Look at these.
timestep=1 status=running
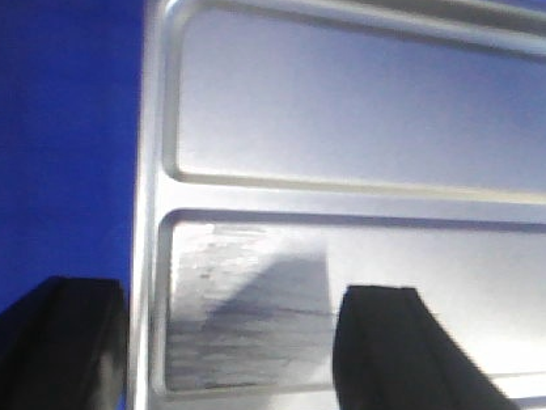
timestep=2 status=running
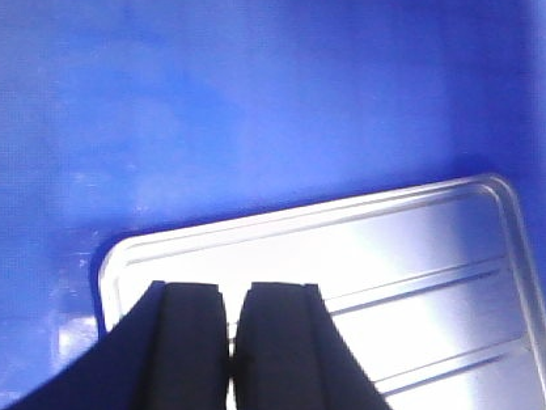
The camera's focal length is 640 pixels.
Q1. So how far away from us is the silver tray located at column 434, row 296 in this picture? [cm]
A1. 34.0

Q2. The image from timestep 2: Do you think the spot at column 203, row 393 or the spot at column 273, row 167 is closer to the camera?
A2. spot at column 203, row 393

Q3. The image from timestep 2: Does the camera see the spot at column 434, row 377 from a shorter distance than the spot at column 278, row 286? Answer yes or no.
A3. No

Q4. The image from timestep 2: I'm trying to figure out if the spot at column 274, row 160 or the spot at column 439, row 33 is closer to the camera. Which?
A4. spot at column 274, row 160

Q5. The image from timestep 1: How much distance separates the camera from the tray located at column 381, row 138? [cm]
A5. 15.2

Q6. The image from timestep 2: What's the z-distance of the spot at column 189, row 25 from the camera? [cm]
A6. 29.7

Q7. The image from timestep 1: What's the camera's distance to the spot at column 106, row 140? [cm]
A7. 27.6

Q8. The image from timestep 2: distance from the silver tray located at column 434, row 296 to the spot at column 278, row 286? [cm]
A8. 24.8

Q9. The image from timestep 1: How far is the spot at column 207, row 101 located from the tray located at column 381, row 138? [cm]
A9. 4.3

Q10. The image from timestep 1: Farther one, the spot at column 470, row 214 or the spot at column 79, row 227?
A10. spot at column 79, row 227

